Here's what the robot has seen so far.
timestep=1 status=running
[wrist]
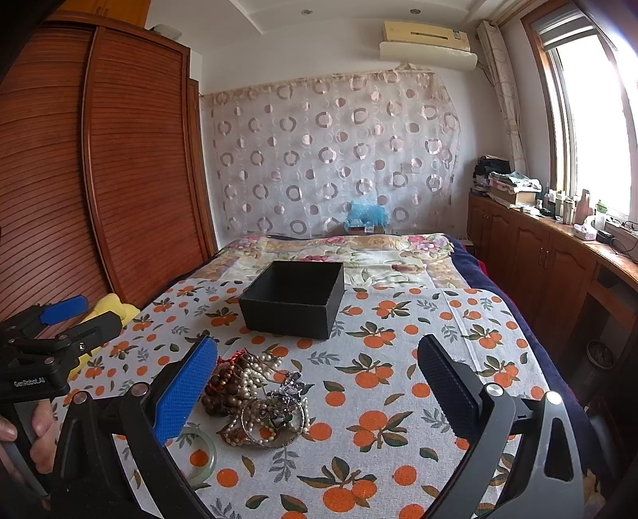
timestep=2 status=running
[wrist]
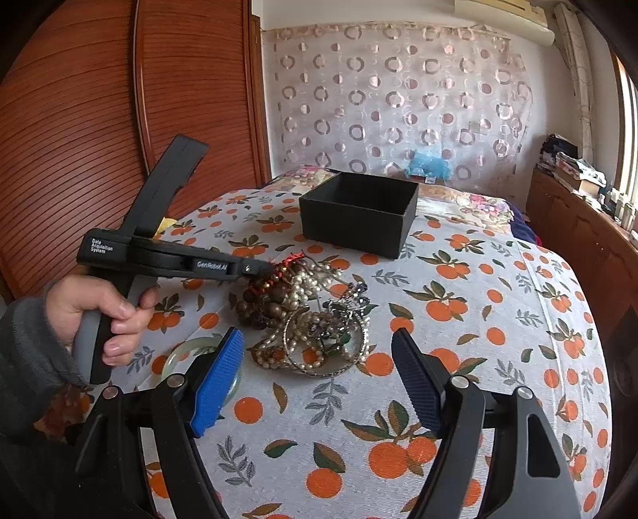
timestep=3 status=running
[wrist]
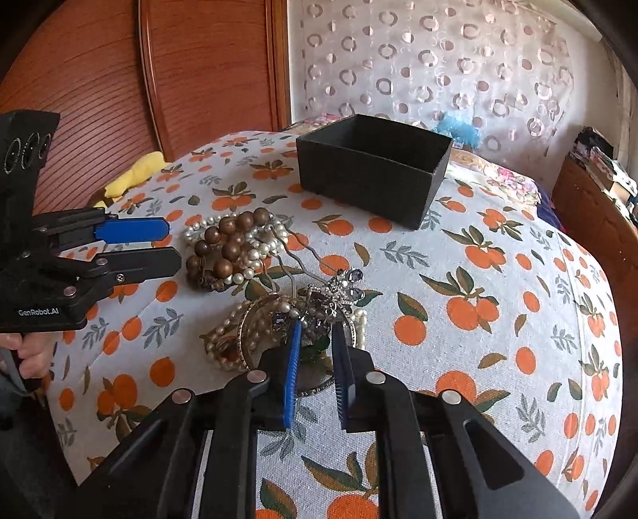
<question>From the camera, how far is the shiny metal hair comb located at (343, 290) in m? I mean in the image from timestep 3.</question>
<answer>0.14 m</answer>
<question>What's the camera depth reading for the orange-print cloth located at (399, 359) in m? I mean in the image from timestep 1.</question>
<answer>0.28 m</answer>
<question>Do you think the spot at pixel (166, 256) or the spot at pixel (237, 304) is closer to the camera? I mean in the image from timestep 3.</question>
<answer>the spot at pixel (166, 256)</answer>
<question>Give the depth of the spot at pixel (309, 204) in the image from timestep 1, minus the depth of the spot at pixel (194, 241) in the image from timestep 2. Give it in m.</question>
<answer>1.84 m</answer>
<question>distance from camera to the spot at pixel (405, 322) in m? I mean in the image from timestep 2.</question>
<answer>0.20 m</answer>
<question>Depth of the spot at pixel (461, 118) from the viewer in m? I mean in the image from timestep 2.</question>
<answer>1.46 m</answer>
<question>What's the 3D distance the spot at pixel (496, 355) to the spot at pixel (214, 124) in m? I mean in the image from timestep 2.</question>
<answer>1.29 m</answer>
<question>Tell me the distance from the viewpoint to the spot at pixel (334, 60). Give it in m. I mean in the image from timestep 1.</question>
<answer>1.61 m</answer>
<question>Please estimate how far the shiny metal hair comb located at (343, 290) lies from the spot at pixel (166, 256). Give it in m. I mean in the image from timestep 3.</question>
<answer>0.10 m</answer>
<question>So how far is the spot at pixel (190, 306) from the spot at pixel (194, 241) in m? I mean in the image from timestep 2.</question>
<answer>0.15 m</answer>
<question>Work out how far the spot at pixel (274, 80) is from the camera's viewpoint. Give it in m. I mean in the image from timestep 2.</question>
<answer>1.79 m</answer>
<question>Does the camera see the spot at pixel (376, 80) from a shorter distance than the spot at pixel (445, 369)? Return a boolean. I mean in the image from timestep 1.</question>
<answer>false</answer>
